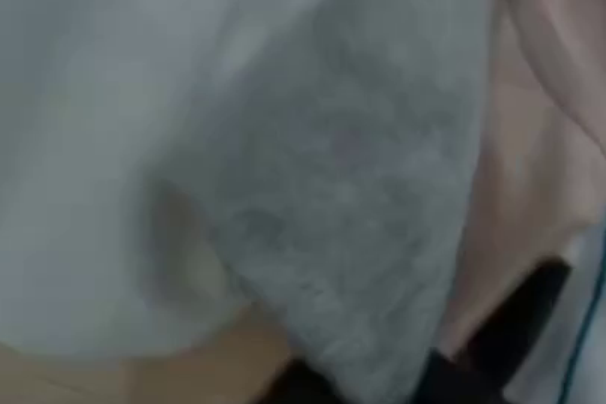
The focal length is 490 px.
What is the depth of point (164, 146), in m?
0.11
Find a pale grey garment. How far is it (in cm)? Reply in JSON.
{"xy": [322, 159], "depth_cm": 9.4}
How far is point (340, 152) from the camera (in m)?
0.09
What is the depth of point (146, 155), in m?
0.11
